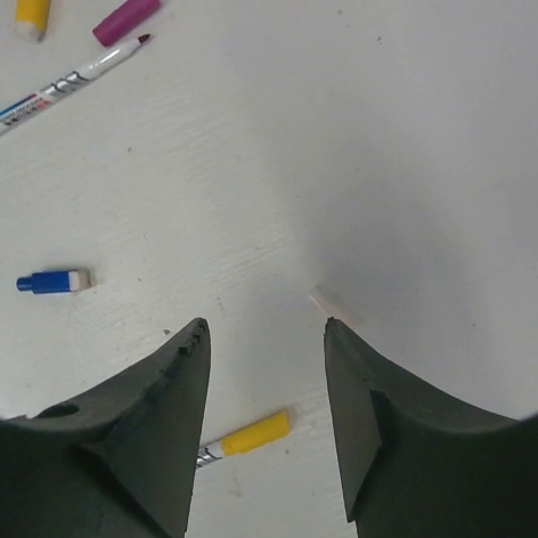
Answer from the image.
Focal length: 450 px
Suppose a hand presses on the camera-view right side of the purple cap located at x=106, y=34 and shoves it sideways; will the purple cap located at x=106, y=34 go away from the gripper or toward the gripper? Away from the gripper
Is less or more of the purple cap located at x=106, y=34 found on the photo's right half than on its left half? Less
